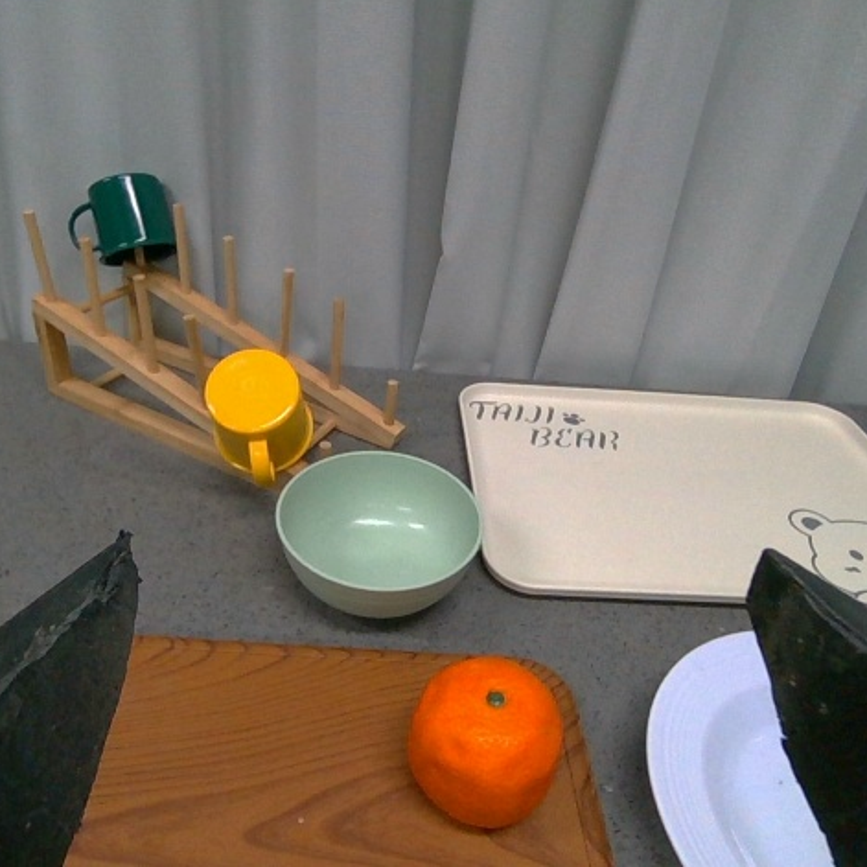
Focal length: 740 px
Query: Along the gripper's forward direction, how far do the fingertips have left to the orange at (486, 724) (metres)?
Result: approximately 0.143 m
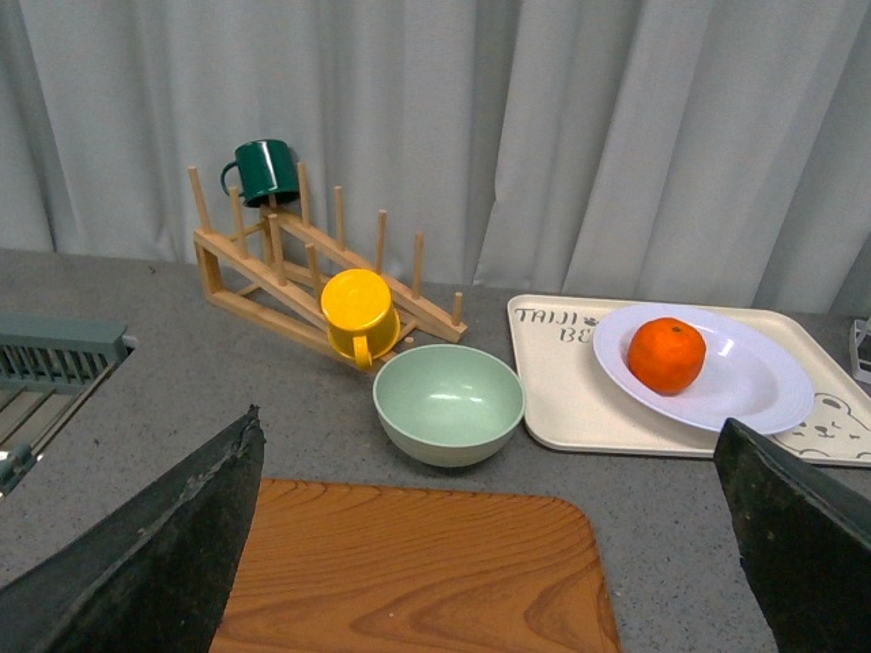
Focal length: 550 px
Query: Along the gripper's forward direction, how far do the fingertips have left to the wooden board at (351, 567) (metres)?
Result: approximately 0.171 m
